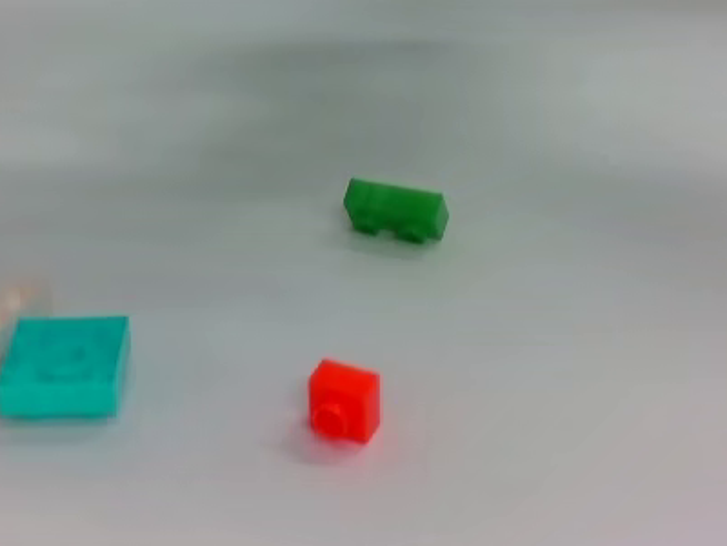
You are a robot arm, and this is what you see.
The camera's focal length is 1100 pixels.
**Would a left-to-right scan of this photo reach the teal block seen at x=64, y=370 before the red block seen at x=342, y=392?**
yes

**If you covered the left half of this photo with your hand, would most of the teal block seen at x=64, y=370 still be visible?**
no

